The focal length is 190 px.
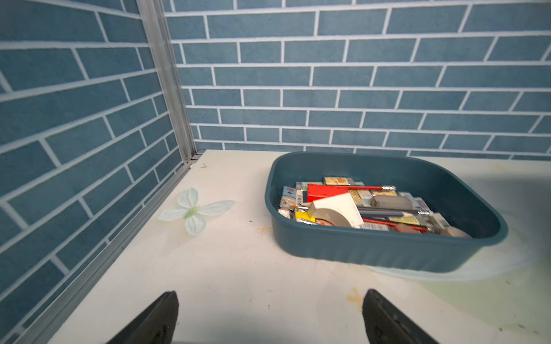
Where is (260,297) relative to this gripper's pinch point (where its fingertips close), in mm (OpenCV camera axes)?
(-9, 57, 100)

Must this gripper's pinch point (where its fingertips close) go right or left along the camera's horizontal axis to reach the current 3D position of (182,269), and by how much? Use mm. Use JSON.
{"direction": "left", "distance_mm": 102}

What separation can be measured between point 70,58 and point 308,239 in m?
0.397

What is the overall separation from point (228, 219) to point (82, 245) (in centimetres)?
21.9

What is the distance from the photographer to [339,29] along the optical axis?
1.122 ft

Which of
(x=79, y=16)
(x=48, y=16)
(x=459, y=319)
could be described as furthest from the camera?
(x=79, y=16)

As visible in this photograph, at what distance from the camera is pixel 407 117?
41.4cm

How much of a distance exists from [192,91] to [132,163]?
0.597ft

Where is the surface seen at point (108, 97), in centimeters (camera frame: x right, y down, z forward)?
(-27.3, -13.8, 32.6)

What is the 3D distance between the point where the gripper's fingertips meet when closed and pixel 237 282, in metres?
0.129

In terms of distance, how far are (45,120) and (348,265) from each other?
16.19 inches

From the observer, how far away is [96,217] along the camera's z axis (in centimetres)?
30.7

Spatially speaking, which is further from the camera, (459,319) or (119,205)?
(119,205)

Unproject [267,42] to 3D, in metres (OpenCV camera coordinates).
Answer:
(-0.004, -0.250, 0.363)

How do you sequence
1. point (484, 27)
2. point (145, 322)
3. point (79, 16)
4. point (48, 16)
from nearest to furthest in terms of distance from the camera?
point (145, 322) < point (48, 16) < point (79, 16) < point (484, 27)

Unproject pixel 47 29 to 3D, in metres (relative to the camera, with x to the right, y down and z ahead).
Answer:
(-0.280, -0.186, 0.245)

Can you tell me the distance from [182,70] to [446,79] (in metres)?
0.520

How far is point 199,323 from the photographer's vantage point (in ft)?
0.583

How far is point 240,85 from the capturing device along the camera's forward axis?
404 millimetres

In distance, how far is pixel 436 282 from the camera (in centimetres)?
20.4

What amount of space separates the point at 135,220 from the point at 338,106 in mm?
429

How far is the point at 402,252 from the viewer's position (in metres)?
0.199

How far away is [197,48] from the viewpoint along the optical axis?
37.2 cm

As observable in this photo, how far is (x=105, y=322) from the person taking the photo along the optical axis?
183mm

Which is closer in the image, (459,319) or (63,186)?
(459,319)

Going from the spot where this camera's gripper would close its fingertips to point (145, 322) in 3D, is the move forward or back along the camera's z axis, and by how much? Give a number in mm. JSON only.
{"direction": "back", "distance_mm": 23}
